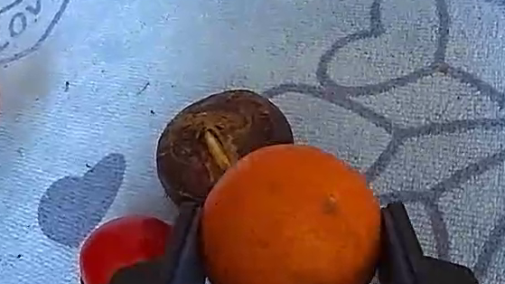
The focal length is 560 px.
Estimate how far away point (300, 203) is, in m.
0.10
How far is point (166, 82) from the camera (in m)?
0.20
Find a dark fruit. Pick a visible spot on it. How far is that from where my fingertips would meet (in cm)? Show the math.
Where the fingertips would meet: pixel (292, 233), depth ≈ 12.9 cm
Dark fruit: pixel (226, 126), depth ≈ 15.2 cm
Forward = object depth - fingertip depth = 15.2 - 12.9 = 2.3 cm
Right of the fingertips ≈ -1.8 cm
Down from the fingertips ≈ -2.4 cm
Straight-line distance = √(forward² + right² + down²) = √(2.3² + (-1.8)² + (-2.4)²) = 3.8 cm
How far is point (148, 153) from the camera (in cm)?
18.4
